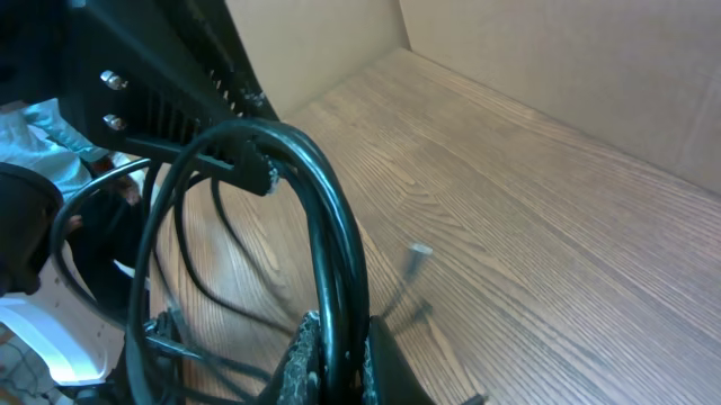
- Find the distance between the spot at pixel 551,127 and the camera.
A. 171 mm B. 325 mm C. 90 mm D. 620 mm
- D
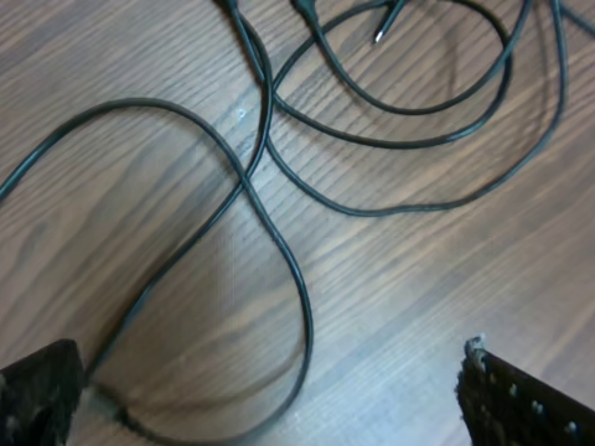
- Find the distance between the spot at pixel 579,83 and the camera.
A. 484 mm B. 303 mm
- B
